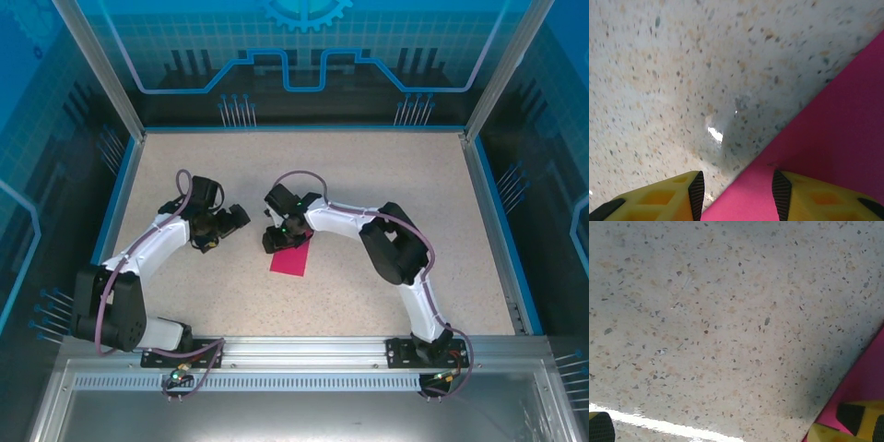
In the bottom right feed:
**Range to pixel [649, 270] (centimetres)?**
The depth is 14.5 centimetres.

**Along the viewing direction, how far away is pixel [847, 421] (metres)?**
The depth is 0.216 metres.

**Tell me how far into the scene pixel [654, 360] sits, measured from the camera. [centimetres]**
15.8 centimetres from the camera.

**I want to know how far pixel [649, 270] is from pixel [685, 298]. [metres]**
Estimated: 0.024 metres.

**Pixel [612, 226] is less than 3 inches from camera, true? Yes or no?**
no

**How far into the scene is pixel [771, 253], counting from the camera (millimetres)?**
The camera is 167 millimetres from pixel [771, 253].

